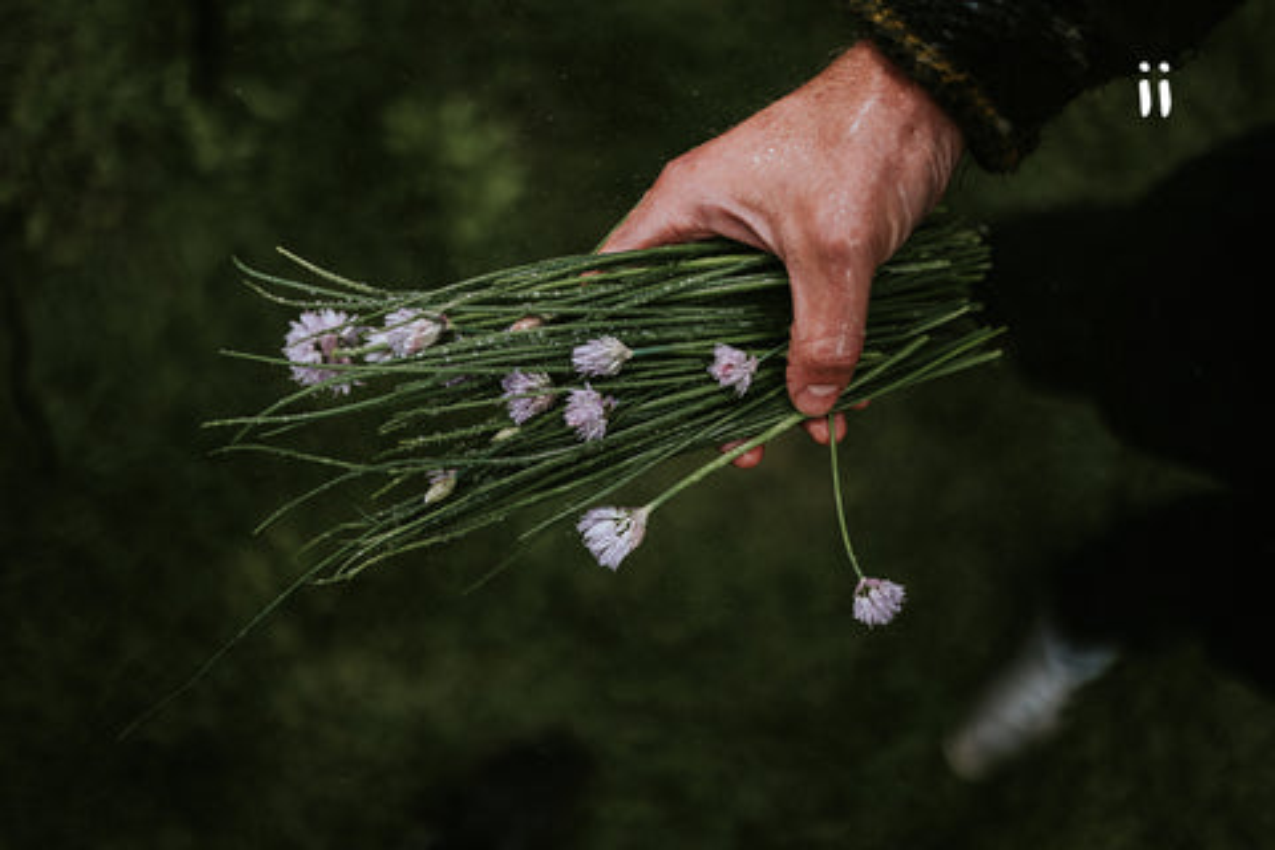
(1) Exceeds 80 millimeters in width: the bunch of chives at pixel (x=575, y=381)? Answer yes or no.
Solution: yes
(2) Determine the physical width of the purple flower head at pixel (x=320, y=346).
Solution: That'd be about 28 millimeters.
